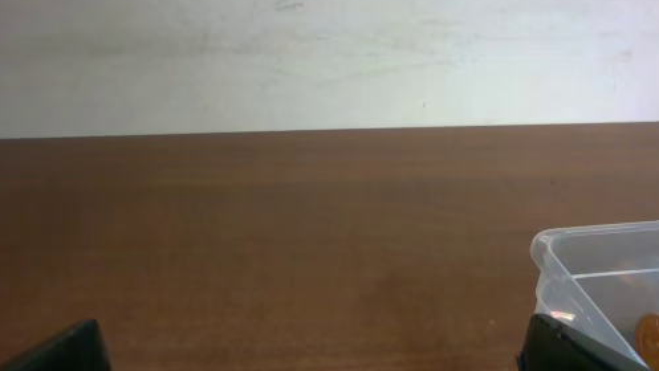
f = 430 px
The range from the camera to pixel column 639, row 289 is 26 cm.
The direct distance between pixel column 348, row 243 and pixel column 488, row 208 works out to 16 cm.
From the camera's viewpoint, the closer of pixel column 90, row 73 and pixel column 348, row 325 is pixel column 348, row 325.
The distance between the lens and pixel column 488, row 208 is 44 cm.
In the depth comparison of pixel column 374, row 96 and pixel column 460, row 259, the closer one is pixel column 460, row 259.
